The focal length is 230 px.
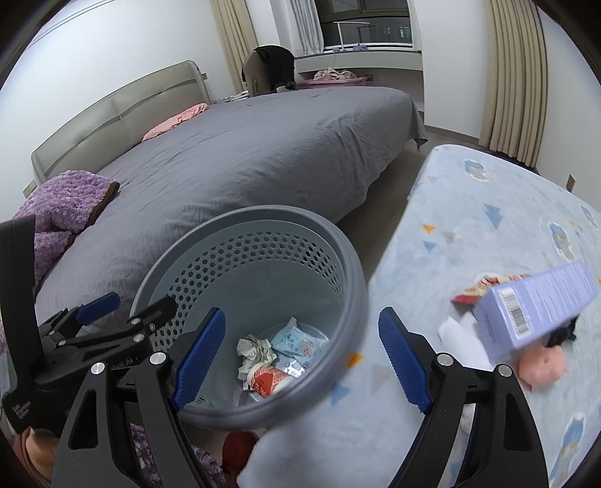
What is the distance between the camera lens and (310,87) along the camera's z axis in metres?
1.90

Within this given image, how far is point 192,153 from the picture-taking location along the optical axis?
55.1 cm

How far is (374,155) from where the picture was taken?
2.321ft

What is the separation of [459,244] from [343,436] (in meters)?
0.22

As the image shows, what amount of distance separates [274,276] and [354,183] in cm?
42.8

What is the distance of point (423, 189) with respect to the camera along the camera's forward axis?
29.5cm

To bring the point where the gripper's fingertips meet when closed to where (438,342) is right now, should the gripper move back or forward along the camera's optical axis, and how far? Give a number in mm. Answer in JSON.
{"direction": "forward", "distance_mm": 26}

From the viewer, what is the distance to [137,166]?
2.457 feet

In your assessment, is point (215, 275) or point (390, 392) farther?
point (215, 275)

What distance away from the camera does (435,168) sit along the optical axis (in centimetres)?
33.1

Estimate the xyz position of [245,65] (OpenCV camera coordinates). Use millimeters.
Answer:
(-459, -1563, 1371)

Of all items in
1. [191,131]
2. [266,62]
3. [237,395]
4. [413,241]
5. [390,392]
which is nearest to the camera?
[390,392]

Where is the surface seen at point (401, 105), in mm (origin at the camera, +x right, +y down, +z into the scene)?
(435, -662, 783)

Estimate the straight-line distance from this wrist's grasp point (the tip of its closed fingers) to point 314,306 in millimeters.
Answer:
272

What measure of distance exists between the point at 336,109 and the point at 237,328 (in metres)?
0.68

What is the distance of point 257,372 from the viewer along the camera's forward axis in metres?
0.34

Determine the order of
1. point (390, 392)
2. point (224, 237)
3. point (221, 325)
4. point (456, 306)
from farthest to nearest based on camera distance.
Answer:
point (224, 237) → point (456, 306) → point (390, 392) → point (221, 325)

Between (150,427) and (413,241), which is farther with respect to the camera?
(413,241)

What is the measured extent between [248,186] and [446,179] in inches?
13.68

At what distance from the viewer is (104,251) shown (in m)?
0.31

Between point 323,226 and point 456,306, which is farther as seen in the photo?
point 323,226

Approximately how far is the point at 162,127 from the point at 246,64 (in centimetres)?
88.4

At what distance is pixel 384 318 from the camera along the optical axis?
109mm

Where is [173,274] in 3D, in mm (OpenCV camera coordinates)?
(-178, 25, 286)

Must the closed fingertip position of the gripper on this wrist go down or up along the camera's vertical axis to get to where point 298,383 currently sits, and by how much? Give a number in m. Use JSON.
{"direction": "down", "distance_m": 0.049}

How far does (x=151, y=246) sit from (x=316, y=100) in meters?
0.81

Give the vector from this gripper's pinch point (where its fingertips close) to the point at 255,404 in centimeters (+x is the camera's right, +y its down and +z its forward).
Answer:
(-3.2, 6.4, 0.2)
